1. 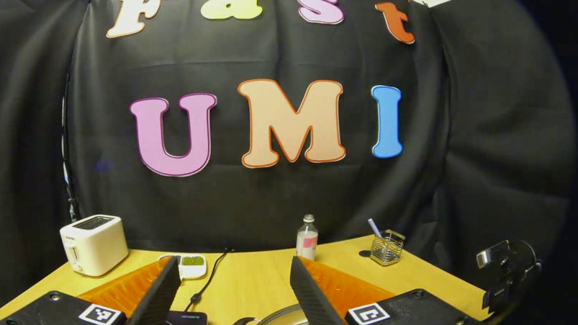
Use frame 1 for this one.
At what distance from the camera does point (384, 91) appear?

763 millimetres

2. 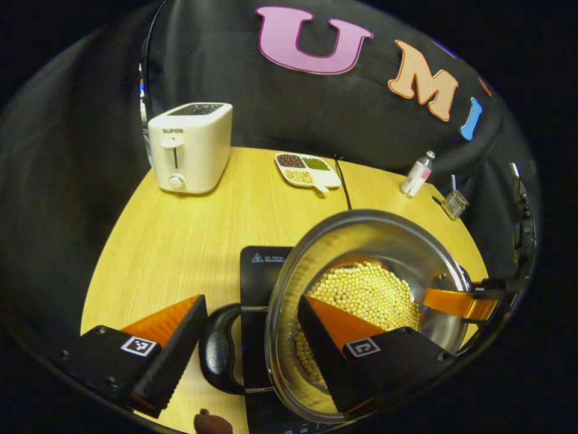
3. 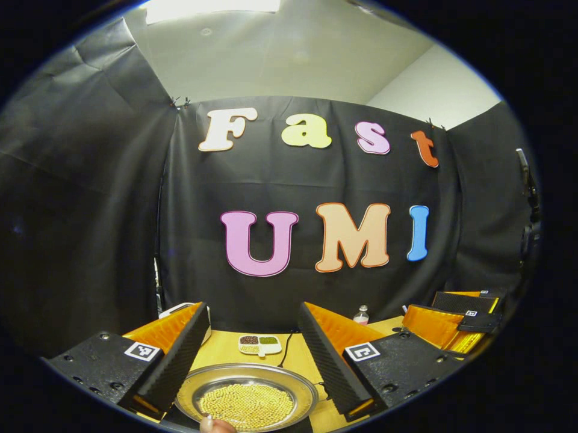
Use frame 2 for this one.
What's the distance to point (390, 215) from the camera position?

198 millimetres

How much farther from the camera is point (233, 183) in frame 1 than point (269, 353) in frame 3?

228 millimetres

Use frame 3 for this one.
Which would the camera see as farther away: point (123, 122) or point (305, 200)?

point (305, 200)

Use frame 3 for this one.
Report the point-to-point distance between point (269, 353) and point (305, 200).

676 millimetres

